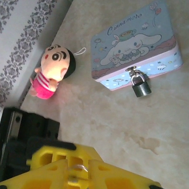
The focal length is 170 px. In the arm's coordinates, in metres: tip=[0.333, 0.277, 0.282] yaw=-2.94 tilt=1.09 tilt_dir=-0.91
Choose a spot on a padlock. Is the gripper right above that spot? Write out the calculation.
Padlock: at (140, 88)
Spot straight below the gripper: (182, 181)
Offset right in the picture ~ -0.028 m
Offset up in the picture ~ 0.178 m
Picture right, in the arm's axes = (cos(yaw), sin(yaw)) = (cos(-2.94), sin(-2.94)) = (-0.980, -0.200)
Picture up, in the arm's axes = (-sin(yaw), cos(yaw)) = (0.200, -0.980)
Move = offset right * picture right + offset up * picture up = -0.028 * (-0.980, -0.200) + 0.178 * (0.200, -0.980) = (0.063, -0.169) m
Target = tip + move = (0.333, 0.277) + (0.063, -0.169) = (0.396, 0.108) m
Length of the move = sqrt(0.063**2 + (-0.169)**2) = 0.180 m
Lined up (within 0.02 m)? 0.180 >= 0.02, so no
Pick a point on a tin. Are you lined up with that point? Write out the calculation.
Tin: at (133, 47)
Spot straight below the gripper: (182, 181)
Offset right in the picture ~ -0.010 m
Offset up in the picture ~ 0.242 m
Picture right, in the arm's axes = (cos(yaw), sin(yaw)) = (cos(-2.94), sin(-2.94)) = (-0.980, -0.200)
Picture up, in the arm's axes = (-sin(yaw), cos(yaw)) = (0.200, -0.980)
Move = offset right * picture right + offset up * picture up = -0.010 * (-0.980, -0.200) + 0.242 * (0.200, -0.980) = (0.058, -0.235) m
Target = tip + move = (0.333, 0.277) + (0.058, -0.235) = (0.391, 0.042) m
Length of the move = sqrt(0.058**2 + (-0.235)**2) = 0.242 m
Lined up (within 0.02 m)? 0.242 >= 0.02, so no
